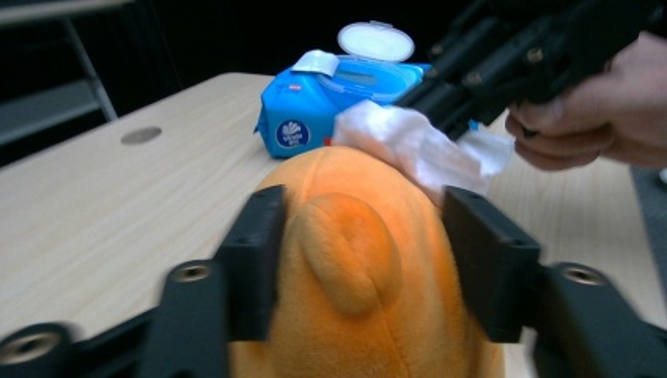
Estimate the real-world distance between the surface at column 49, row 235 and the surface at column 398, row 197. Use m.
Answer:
Approximately 0.322 metres.
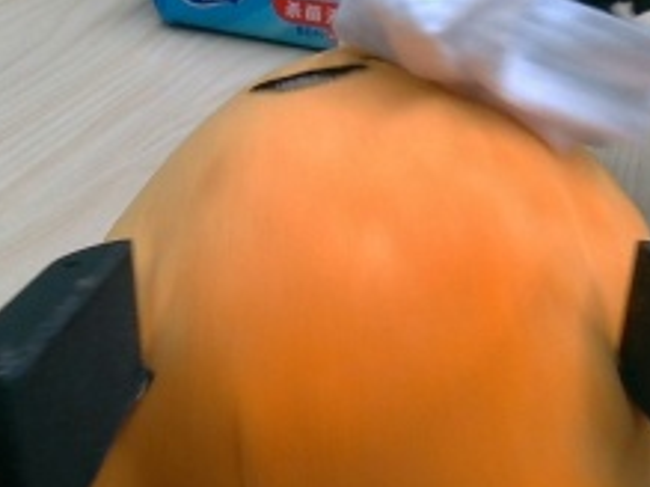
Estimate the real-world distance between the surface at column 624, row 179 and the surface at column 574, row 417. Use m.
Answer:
Approximately 0.215 metres.
